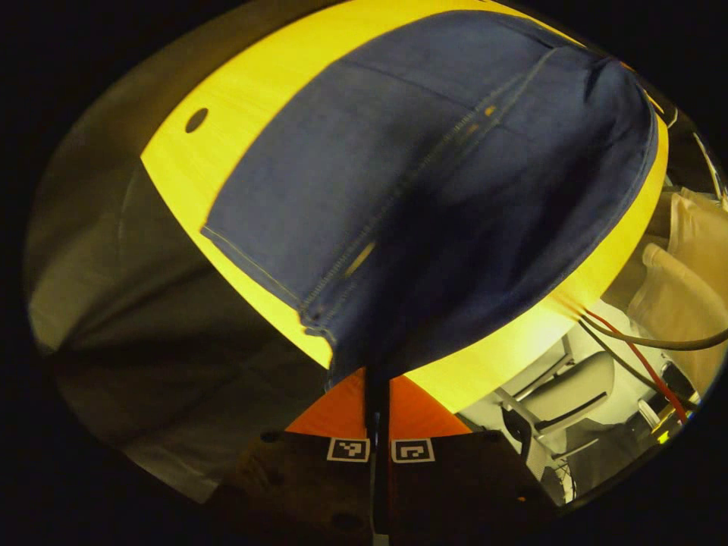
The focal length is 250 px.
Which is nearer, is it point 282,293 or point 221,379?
point 282,293

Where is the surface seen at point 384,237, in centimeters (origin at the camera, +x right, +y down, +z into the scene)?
(1.8, -3.6, 21.6)

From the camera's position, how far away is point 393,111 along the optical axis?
0.184 m

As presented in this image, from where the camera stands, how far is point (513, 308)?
6.64 inches

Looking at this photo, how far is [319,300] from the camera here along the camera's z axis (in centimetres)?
23.8

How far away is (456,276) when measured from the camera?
19.3cm

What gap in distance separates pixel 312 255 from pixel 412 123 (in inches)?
6.85

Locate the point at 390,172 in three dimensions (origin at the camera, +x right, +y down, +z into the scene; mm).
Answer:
(22, -103, 202)

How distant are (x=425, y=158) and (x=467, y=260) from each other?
0.363 ft

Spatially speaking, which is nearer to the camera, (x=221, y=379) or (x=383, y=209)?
(x=383, y=209)

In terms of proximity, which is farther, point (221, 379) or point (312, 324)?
point (221, 379)

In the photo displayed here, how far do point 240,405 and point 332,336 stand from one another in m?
0.340

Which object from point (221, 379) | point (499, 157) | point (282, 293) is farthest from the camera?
point (221, 379)

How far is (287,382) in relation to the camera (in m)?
0.499

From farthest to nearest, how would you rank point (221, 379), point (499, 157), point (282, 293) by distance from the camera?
point (221, 379)
point (282, 293)
point (499, 157)

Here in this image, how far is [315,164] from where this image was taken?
0.207 meters

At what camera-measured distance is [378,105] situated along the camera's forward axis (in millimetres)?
184

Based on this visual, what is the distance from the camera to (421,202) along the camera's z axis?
0.664ft

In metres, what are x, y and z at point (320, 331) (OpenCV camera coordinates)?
(-0.047, 0.071, 0.249)

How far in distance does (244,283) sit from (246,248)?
4.8 cm

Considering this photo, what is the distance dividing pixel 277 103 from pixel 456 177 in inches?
8.68

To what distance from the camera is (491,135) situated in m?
0.169

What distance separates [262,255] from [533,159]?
0.291 metres
